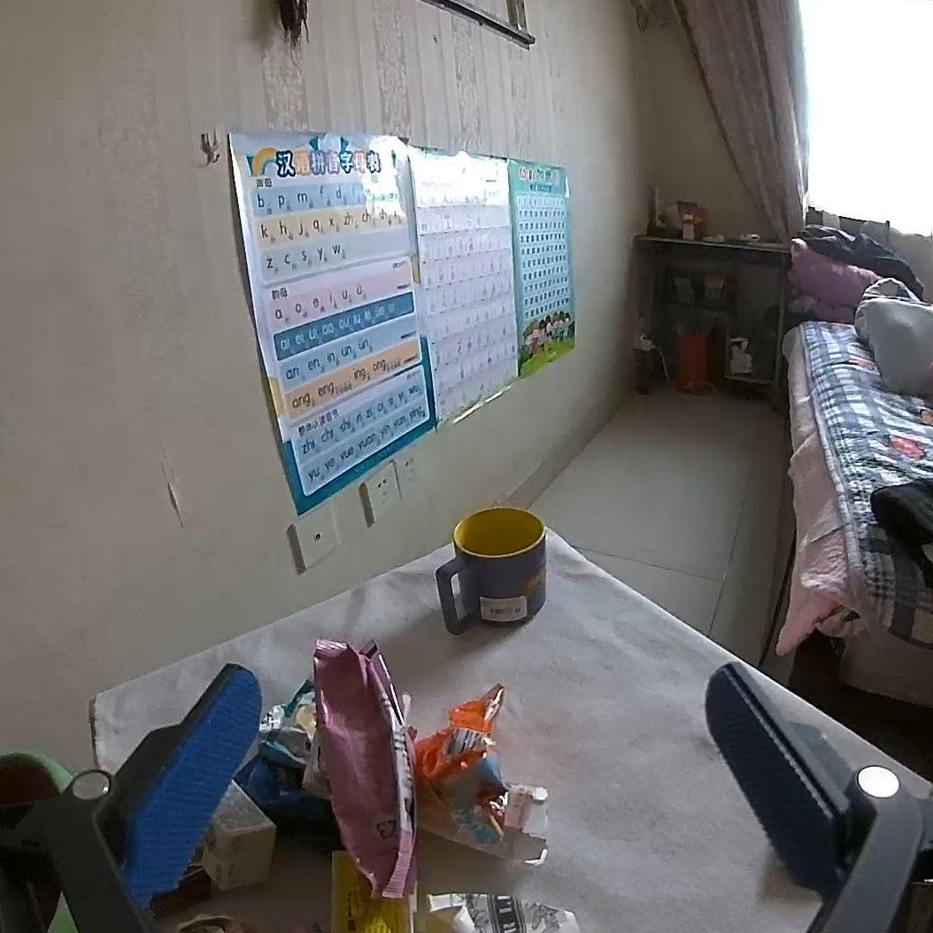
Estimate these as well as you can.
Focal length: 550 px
Is the blue mug narrow enough for gripper fingers that max out at 40 millimeters? True or false?
false

On the screen, to get to the blue mug, which vertical direction does the orange wrapper need to take?
up

Measured from the camera, is the blue mug farther or closer than the orange wrapper?
farther

What camera-frame translation would place the pink snack bag at (364,765) exactly where the blue mug at (497,570) is (left/right, up/down, forward/back)? [millimetres] A rough figure will do.
right by 73 millimeters, up by 83 millimeters, forward by 210 millimeters

